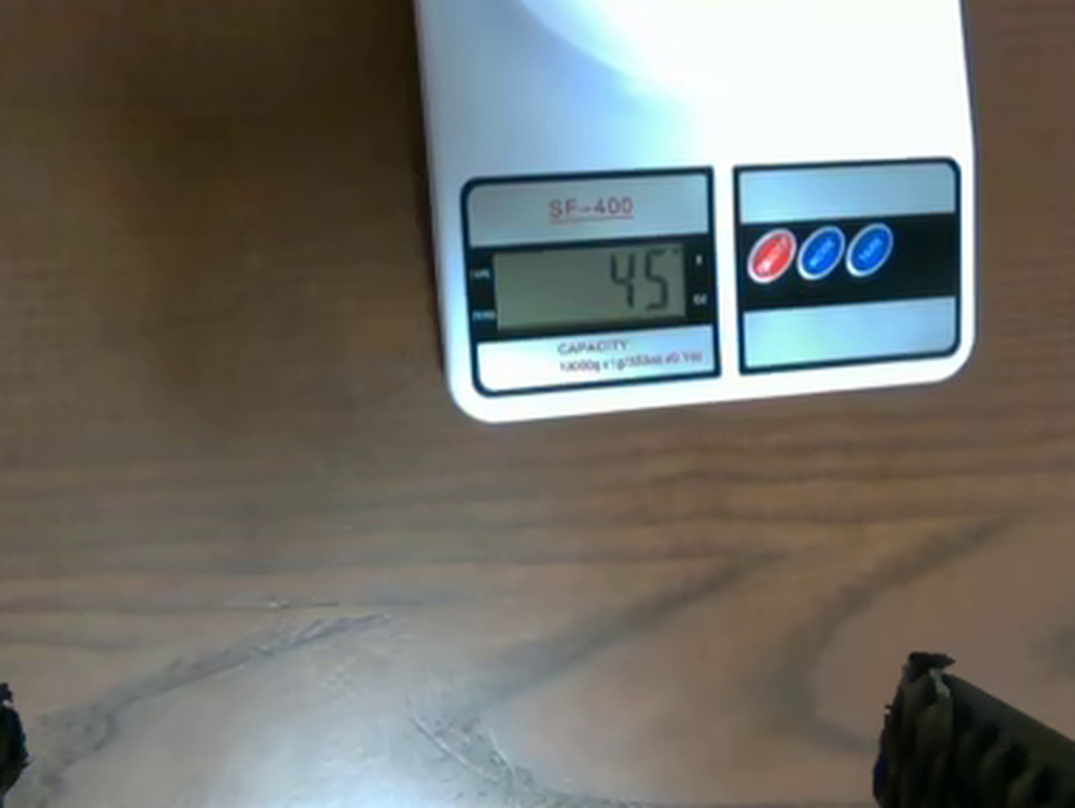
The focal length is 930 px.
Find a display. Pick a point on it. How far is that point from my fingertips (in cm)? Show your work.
Where the fingertips would meet: at (448, 726), depth ≈ 9.5 cm
Display: at (607, 283), depth ≈ 24.1 cm
Forward = object depth - fingertip depth = 24.1 - 9.5 = 14.6 cm
Right of the fingertips ≈ 4.0 cm
Down from the fingertips ≈ -6.4 cm
Distance = √(forward² + right² + down²) = √(14.6² + 4.0² + (-6.4)²) = 16.4 cm
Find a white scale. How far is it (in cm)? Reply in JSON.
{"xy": [701, 146], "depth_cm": 24.1}
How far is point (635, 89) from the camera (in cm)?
23.7
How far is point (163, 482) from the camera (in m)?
0.24
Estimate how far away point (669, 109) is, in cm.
23.9
